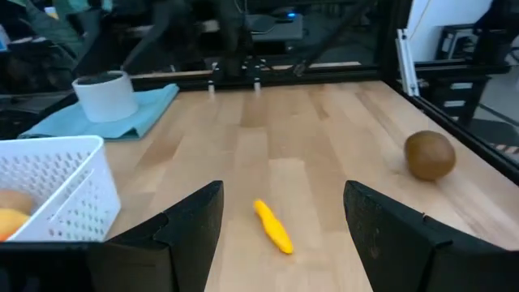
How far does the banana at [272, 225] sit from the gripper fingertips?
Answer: Something like 15.1 centimetres.
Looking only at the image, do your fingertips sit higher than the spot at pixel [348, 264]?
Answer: Yes.
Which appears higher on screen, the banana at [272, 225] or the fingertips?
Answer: In the image, the fingertips appear higher than the banana at [272, 225].
